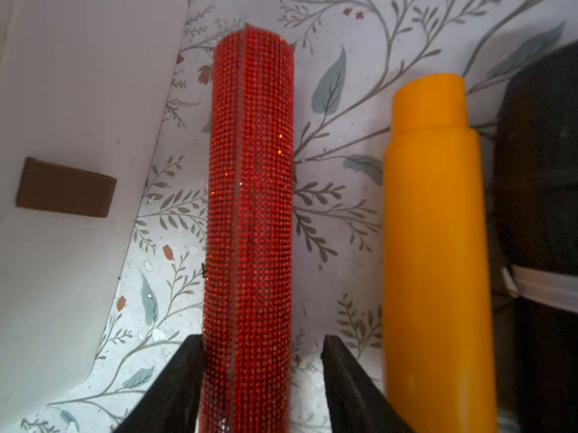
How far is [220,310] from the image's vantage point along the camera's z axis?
0.092 metres

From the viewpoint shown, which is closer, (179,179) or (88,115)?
(88,115)

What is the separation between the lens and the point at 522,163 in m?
0.083

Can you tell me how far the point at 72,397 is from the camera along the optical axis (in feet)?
0.521

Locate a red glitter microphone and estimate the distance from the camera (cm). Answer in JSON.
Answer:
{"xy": [249, 224], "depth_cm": 9.3}

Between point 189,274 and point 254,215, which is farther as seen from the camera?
point 189,274

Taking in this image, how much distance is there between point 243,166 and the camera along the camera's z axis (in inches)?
3.70

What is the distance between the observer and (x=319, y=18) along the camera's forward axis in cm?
13.1

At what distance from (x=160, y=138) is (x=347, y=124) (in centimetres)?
11.6

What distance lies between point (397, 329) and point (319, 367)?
0.050 m

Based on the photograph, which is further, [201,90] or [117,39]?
[201,90]

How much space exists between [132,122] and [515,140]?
0.561 feet

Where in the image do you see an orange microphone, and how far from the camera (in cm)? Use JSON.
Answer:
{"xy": [435, 263], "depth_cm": 8.8}

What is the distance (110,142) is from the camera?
12.2 centimetres

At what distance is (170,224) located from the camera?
0.146 m

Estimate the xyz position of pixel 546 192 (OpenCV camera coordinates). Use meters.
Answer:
(0.073, -0.006, 0.078)

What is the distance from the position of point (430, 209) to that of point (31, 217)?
163 mm

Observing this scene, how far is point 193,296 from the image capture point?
141mm

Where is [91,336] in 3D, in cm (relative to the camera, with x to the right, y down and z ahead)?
(-12.9, 7.3, 14.8)
